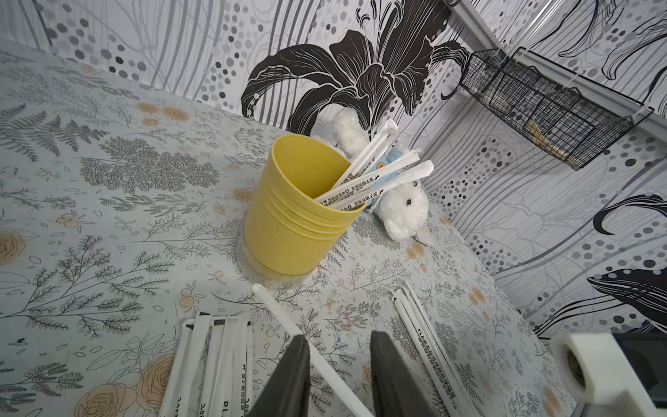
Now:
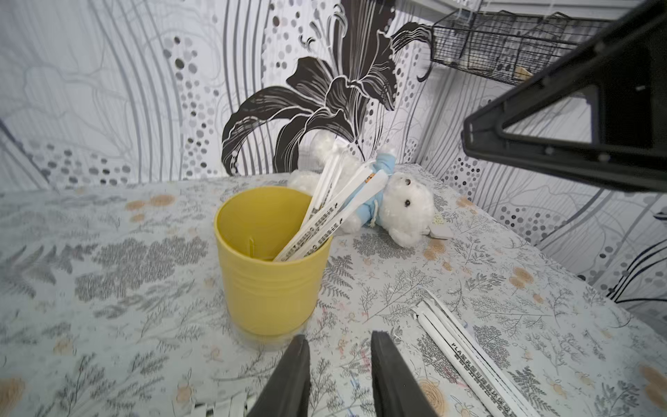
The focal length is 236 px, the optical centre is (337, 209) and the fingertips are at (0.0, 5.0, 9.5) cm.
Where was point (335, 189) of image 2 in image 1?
[376, 163]
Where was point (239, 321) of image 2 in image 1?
[253, 250]
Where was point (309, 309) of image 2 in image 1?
[315, 263]
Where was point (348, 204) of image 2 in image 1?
[390, 180]
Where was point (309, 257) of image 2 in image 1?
[350, 213]
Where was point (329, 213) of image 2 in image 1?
[367, 182]
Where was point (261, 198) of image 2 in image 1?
[303, 148]
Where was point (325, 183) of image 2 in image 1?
[367, 155]
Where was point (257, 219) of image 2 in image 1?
[292, 165]
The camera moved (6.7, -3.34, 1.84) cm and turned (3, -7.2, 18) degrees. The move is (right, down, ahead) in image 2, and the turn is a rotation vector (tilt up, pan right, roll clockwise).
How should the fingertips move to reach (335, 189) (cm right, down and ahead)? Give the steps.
Match in image 1: (376, 163)
Lens distortion: small
With the camera's turn undone = (376, 163) rotated by (-3, 7.2, -18) degrees = (392, 160)
Shift in x = 392 − 335 = 57 px
Pixels from centre = 392 − 337 = 55 px
Depth = (focal length × move right − pixels from centre × move ahead) / shift = (236 × 6.7 − 55 × 1.84) / 57 = (1581.2 − 101.2) / 57 = 1480 / 57 = 26.0 cm
Right of the camera = (x − centre x) × depth / focal length = (335 − 337) × 26.0 / 236 = -0.2 cm
Down from the camera = (y − centre y) × depth / focal length = (189 − 209) × 26.0 / 236 = -2.2 cm
From the fingertips = (right, down, depth) − fingertips = (-0.2, -2.2, 26.0) − (0.0, 5.0, 9.5) = (-0.2, -7.2, 16.5) cm
Would closing now pinch that exact spot? no
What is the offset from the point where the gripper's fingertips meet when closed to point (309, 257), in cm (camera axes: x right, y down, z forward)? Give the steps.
Match in image 1: (350, 213)
Lens distortion: small
With the camera's turn undone = (350, 213) rotated by (-3, 7.2, -18) degrees = (382, 216)
Shift in x = 382 − 309 = 73 px
Pixels from centre = 382 − 337 = 45 px
Depth = (focal length × move right − pixels from centre × move ahead) / shift = (236 × 6.7 − 45 × 1.84) / 73 = (1581.2 − 82.8) / 73 = 1498.4 / 73 = 20.5 cm
Right of the camera ≈ -2.4 cm
Down from the camera ≈ 3.9 cm
From the fingertips = (right, down, depth) − fingertips = (-2.4, 3.9, 20.5) − (0.0, 5.0, 9.5) = (-2.4, -1.1, 11.0) cm
Would closing now pinch that exact spot? no
